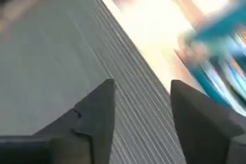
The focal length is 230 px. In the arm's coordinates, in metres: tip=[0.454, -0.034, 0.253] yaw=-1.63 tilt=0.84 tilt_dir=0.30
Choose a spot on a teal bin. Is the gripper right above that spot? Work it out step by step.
Teal bin: at (216, 33)
Going straight down, the gripper lands at: (195, 129)
Offset right in the image: about 0.047 m
Offset up in the image: about 0.115 m
Image right, in the arm's axes = (cos(yaw), sin(yaw)) = (cos(-1.63), sin(-1.63)) = (-0.059, -0.998)
Image up, in the arm's axes = (-sin(yaw), cos(yaw)) = (0.998, -0.059)
Move = offset right * image right + offset up * image up = 0.047 * (-0.059, -0.998) + 0.115 * (0.998, -0.059) = (0.112, -0.054) m
Target = tip + move = (0.454, -0.034) + (0.112, -0.054) = (0.566, -0.088) m
Length of the move = sqrt(0.112^2 + (-0.054)^2) = 0.124 m
Lined up (within 0.02 m)? 0.124 >= 0.02, so no
